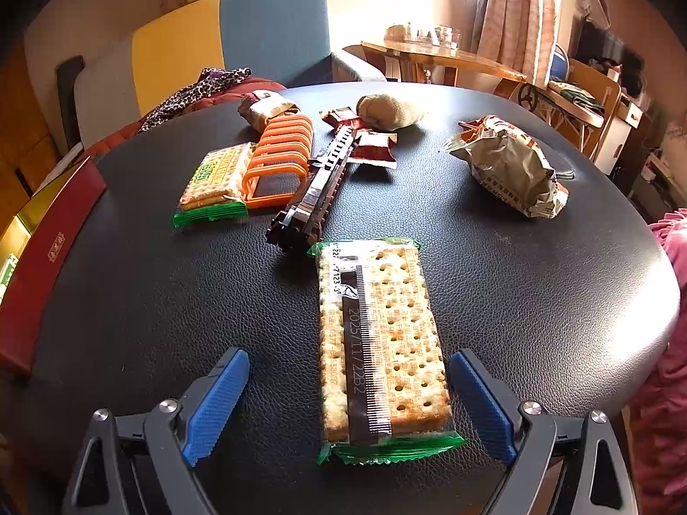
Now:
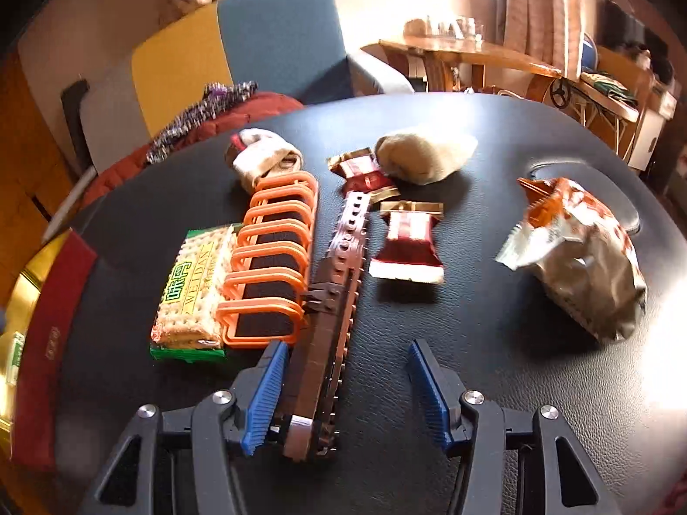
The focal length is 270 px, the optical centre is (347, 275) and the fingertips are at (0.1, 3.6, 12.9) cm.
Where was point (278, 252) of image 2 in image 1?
[289, 149]
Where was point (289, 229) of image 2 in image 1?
[296, 139]
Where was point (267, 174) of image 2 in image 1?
[275, 117]
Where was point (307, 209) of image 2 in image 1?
[308, 132]
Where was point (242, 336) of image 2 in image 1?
[258, 197]
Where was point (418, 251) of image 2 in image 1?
[384, 153]
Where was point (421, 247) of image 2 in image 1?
[384, 150]
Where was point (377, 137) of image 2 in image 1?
[358, 99]
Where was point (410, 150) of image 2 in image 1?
[382, 104]
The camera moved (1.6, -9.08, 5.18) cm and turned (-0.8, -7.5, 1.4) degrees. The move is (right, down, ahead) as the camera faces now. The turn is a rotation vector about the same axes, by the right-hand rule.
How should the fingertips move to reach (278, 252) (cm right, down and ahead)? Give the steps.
Match in image 1: (289, 149)
Lens distortion: too large to triangulate
Depth by eye ~ 14.7 cm
Right of the camera ~ -3.9 cm
Down from the camera ~ -1.3 cm
From the fingertips = (right, down, depth) - fingertips = (-3.9, -1.3, 14.7) - (0.1, 3.6, 12.9) = (-4.0, -4.9, 1.8) cm
If I closed now, would that point be between the fingertips? no
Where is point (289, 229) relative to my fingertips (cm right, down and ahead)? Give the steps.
Match in image 1: (296, 139)
Lens distortion: too large to triangulate
Depth by eye ~ 15.8 cm
Right of the camera ~ -3.5 cm
Down from the camera ~ -2.8 cm
From the fingertips = (right, down, depth) - fingertips = (-3.5, -2.8, 15.8) - (0.1, 3.6, 12.9) = (-3.6, -6.4, 2.9) cm
If I closed now, would that point be between the fingertips? no
